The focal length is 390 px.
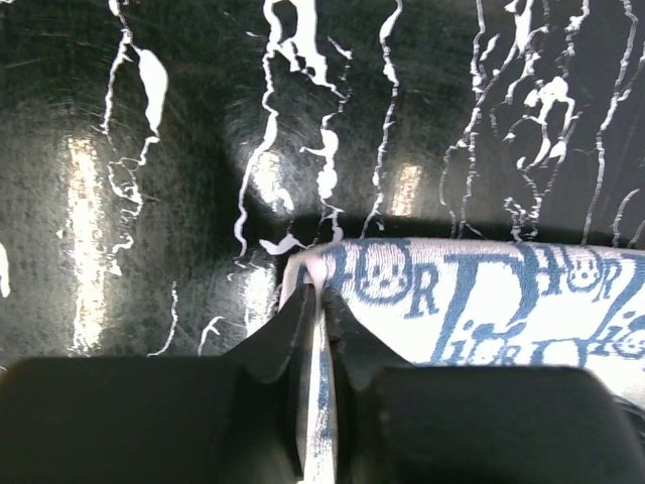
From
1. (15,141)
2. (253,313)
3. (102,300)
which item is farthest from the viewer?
(253,313)

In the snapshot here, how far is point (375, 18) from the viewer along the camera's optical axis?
0.505 feet

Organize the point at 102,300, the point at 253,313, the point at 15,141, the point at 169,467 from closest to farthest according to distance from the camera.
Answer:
the point at 169,467, the point at 15,141, the point at 102,300, the point at 253,313

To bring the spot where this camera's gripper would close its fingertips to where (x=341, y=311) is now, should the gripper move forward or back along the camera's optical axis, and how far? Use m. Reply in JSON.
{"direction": "back", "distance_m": 0.029}

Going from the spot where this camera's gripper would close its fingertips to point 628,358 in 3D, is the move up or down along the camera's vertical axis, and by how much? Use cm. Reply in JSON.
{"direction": "down", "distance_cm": 5.2}

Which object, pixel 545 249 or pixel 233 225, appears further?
pixel 545 249

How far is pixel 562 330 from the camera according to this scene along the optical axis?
0.213m

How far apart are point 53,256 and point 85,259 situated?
10 millimetres

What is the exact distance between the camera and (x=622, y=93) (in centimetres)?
20.5

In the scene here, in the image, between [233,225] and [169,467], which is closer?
[169,467]

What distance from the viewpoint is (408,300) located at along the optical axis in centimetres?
16.9

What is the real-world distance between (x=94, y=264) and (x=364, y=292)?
0.351 ft

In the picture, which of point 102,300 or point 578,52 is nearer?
point 102,300

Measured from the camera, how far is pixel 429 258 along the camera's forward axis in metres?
0.167

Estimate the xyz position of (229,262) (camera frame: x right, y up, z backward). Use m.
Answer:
(-0.041, -0.007, -0.169)

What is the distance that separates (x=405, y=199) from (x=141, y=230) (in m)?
0.115

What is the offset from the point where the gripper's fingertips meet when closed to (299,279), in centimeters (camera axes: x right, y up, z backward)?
(-0.8, 0.6, -0.8)

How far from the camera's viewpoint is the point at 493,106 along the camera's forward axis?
0.183 meters

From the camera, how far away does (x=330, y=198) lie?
17.3 cm

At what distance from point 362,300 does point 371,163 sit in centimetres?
6.0

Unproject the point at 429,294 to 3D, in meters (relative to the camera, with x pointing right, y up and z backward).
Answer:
(0.046, -0.021, -0.171)

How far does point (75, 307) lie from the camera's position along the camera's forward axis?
15.5 cm

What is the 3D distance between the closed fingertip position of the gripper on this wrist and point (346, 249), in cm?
2.3

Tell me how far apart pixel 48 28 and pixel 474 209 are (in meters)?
0.187

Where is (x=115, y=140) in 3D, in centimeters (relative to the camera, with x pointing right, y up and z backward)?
(-7.5, 3.8, -14.0)

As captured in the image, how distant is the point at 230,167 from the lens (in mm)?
156
